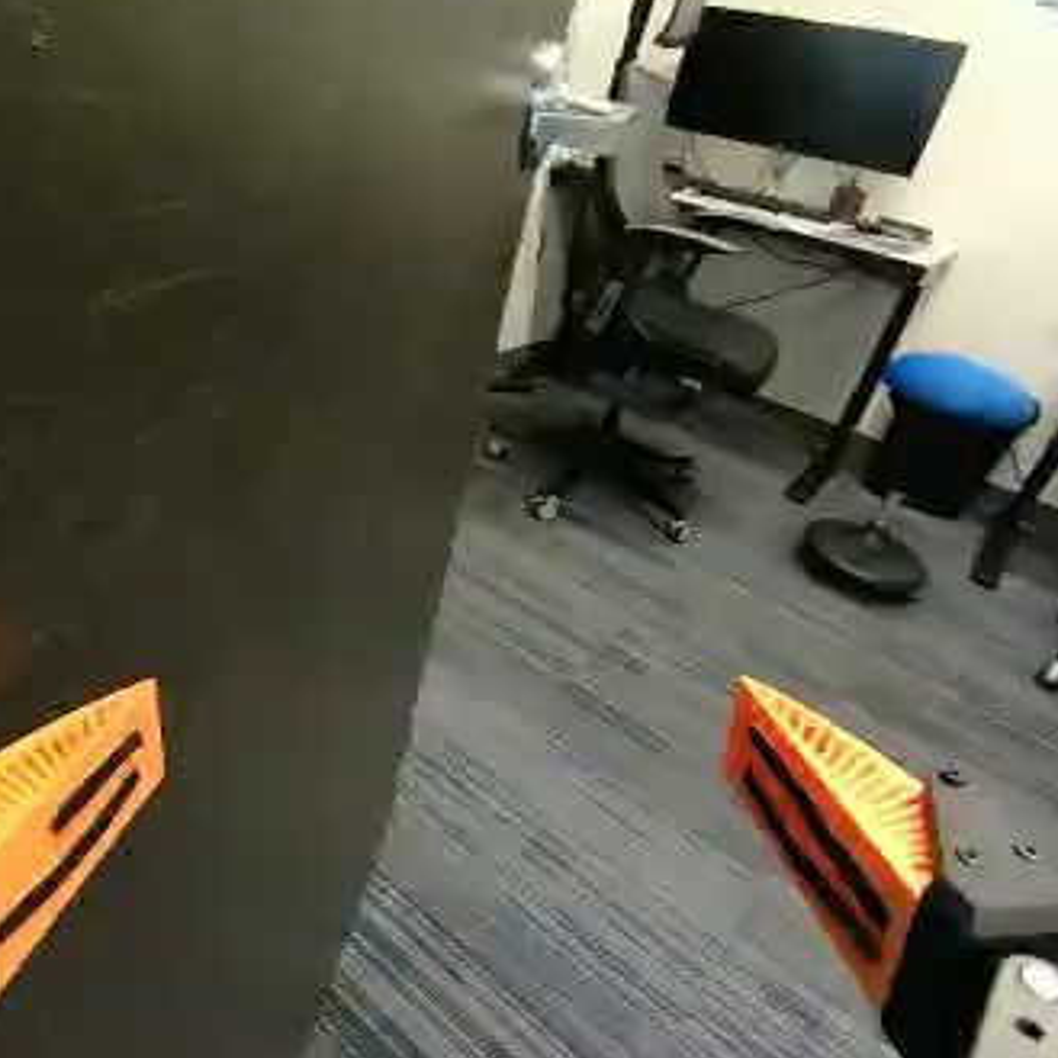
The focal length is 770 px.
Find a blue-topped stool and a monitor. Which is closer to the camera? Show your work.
Blue-topped stool: at (959, 413), depth ≈ 169.8 cm
Monitor: at (824, 91), depth ≈ 232.2 cm
Depths: 169.8 < 232.2
Closer: blue-topped stool
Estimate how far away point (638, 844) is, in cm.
123.6
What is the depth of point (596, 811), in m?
1.28
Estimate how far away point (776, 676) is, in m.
1.66
